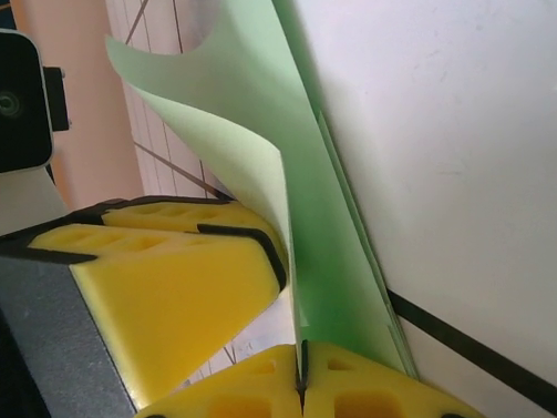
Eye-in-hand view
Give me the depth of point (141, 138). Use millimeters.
~476 mm.
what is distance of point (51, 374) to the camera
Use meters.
~0.10 m.
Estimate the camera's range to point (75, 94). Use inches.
~23 in.
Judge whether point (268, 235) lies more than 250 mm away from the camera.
No.
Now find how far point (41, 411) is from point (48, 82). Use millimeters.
~103 mm.
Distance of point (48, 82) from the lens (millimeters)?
~150 mm.
